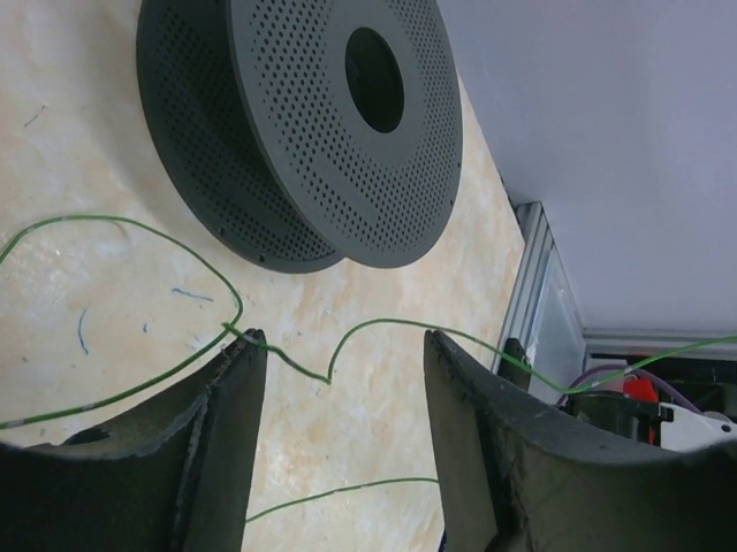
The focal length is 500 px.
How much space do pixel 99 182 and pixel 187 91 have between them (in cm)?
6.6

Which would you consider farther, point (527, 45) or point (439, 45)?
point (527, 45)

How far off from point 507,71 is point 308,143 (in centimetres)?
44.0

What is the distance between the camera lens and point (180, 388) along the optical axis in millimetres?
96

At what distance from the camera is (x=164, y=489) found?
0.062 meters

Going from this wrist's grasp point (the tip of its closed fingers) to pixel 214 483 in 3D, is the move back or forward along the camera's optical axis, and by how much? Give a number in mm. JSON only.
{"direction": "back", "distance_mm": 63}

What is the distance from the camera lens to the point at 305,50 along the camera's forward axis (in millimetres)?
213

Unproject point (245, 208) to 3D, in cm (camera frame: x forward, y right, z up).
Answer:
(26.7, -6.7, 3.6)

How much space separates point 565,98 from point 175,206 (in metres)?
0.492

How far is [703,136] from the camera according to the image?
0.551 meters

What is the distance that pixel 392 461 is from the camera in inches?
14.83

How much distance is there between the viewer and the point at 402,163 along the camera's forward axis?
0.276m

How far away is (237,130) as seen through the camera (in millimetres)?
264

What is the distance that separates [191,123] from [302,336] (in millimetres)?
136

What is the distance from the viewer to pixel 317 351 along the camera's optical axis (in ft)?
1.024

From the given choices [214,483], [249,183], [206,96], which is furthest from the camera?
[249,183]

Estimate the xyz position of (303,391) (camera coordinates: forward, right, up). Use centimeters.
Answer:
(30.2, -4.0, -7.0)

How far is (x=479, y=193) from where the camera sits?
53.1 cm

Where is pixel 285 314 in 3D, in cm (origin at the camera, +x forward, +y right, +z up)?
(29.0, -4.9, -2.3)

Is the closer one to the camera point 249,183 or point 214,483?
point 214,483

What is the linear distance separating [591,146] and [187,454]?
637 mm

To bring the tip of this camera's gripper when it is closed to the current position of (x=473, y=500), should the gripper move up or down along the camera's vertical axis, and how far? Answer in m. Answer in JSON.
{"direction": "down", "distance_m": 0.019}

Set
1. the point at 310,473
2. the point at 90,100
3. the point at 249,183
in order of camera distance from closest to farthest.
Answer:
the point at 90,100
the point at 249,183
the point at 310,473

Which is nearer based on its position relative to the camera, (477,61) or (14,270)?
(14,270)

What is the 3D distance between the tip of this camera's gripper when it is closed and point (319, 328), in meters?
0.169

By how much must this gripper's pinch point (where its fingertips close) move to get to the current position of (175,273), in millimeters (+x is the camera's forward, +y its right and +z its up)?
(83, -84, 21)

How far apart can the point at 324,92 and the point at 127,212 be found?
0.336 ft
